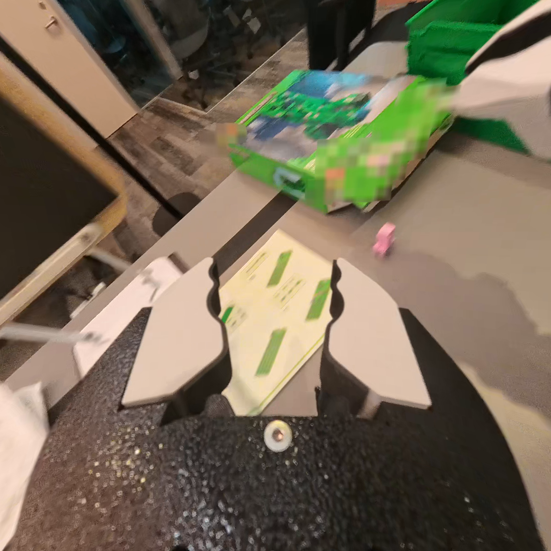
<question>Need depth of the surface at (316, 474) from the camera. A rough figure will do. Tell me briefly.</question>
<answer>About 44 mm from the camera.</answer>
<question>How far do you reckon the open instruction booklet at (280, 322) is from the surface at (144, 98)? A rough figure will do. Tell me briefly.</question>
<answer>That's roughly 3902 mm.</answer>
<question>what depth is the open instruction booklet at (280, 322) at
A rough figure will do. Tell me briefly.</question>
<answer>Roughly 313 mm from the viewpoint.</answer>
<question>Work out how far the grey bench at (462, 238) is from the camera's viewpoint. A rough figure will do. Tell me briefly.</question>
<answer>Estimated at 286 mm.</answer>
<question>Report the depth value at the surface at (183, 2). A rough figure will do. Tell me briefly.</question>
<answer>It's about 2059 mm away.</answer>
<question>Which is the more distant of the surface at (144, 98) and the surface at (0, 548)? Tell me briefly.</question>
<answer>Probably the surface at (144, 98).</answer>
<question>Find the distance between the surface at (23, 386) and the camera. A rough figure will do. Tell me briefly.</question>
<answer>The camera is 420 mm from the surface at (23, 386).</answer>
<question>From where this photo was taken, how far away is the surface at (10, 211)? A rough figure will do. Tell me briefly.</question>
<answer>227 mm, roughly.</answer>
